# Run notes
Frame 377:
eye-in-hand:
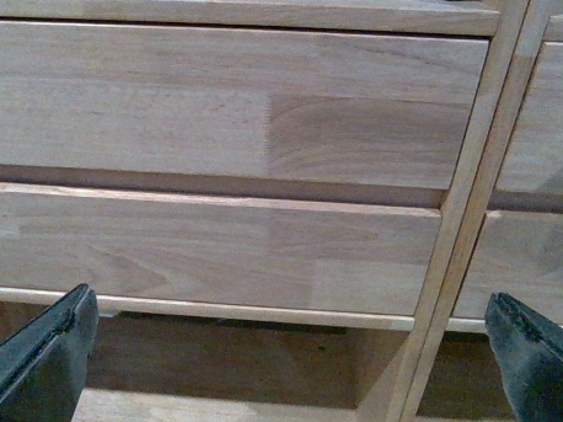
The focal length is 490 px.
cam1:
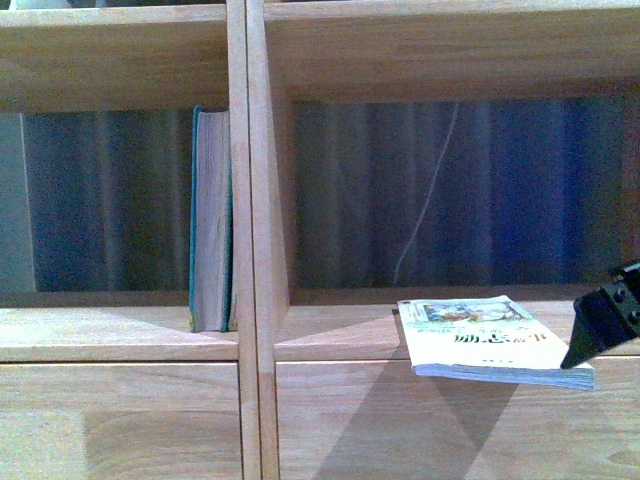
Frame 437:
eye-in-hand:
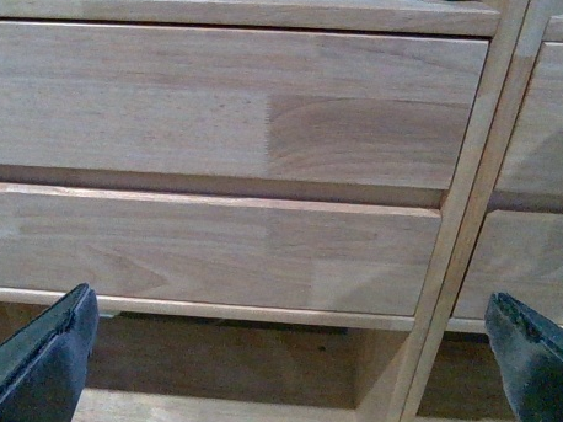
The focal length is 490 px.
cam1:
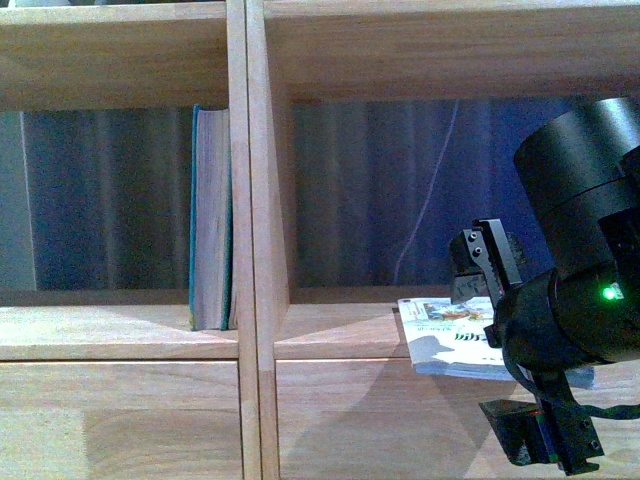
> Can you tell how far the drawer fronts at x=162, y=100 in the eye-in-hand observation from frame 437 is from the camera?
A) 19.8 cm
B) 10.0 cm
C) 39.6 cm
C) 39.6 cm
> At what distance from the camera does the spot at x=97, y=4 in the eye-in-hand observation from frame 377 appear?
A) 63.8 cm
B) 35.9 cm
B) 35.9 cm
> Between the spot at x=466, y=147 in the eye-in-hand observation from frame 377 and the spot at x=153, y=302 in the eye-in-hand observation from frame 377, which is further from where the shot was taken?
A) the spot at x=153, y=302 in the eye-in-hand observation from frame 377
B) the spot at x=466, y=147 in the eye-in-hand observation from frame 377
A) the spot at x=153, y=302 in the eye-in-hand observation from frame 377
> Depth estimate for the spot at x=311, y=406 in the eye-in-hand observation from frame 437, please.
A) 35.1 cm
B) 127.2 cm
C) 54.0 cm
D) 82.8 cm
D) 82.8 cm
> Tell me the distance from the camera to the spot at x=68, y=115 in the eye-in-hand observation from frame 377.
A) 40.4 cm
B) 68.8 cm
A) 40.4 cm
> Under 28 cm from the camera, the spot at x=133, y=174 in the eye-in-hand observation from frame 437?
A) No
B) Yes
A) No
